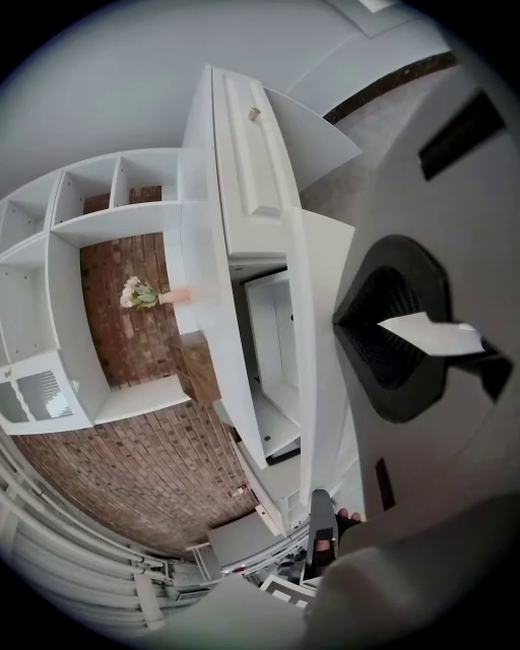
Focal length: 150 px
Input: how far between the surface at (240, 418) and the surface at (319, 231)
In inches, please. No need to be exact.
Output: Approx. 13 in
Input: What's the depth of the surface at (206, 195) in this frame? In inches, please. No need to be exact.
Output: Approx. 7 in
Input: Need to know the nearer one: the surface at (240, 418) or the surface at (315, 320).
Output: The surface at (315, 320)
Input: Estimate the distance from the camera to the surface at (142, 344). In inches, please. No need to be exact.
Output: Approx. 26 in
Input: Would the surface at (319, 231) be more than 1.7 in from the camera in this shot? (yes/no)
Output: Yes
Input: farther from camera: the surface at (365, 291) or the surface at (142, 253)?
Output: The surface at (142, 253)
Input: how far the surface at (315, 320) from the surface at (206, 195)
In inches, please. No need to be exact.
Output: Approx. 9 in
